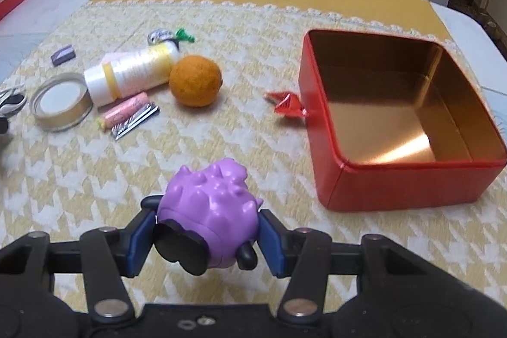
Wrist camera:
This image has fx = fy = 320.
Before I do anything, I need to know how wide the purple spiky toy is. about 4.3 cm
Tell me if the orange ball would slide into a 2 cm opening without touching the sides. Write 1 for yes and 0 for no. 0
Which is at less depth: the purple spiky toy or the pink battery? the purple spiky toy
